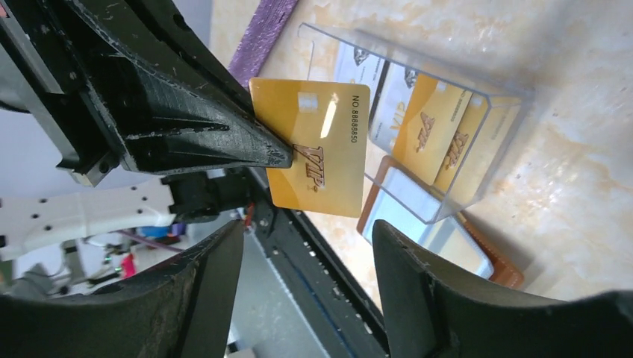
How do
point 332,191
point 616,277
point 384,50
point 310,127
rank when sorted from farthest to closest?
point 384,50
point 616,277
point 332,191
point 310,127

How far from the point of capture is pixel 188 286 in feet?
0.269

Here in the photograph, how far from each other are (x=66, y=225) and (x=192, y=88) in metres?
0.380

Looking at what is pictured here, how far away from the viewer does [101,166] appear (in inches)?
6.07

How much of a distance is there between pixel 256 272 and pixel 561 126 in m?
0.553

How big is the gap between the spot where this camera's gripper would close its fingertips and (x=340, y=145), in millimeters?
42

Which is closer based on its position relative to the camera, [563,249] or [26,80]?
[26,80]

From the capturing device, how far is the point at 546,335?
4.4 cm

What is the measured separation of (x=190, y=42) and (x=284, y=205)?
0.097 m

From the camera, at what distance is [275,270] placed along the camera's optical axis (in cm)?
56.6

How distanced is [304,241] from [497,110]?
32.9cm

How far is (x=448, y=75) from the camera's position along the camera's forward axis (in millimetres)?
244

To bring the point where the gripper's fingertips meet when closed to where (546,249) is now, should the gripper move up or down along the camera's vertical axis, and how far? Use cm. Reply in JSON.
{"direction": "down", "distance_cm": 2.8}

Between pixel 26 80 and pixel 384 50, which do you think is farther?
pixel 384 50

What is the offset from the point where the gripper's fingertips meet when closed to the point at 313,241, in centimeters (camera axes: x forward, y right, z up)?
(31.8, 0.0, -6.6)

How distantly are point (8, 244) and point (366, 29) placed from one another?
45.4 centimetres

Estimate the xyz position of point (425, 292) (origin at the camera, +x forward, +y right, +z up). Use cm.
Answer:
(8.1, 2.7, -2.8)

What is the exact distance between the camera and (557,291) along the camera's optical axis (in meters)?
0.223

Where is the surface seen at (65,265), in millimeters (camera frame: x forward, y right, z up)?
(800, -632, -211)

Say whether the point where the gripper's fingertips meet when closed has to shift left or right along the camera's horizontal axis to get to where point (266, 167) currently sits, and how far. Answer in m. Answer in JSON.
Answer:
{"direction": "left", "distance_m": 0.022}

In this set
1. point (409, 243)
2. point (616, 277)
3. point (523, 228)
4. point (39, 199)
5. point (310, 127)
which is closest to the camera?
point (409, 243)

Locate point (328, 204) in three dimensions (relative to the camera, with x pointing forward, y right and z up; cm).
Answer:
(18.2, 0.7, -1.3)

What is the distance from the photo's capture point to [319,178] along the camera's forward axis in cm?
17.2

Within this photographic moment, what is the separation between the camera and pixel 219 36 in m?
0.596

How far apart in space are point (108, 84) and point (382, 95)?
22.9 cm

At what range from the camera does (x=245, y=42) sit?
435mm

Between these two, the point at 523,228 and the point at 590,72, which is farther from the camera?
the point at 523,228
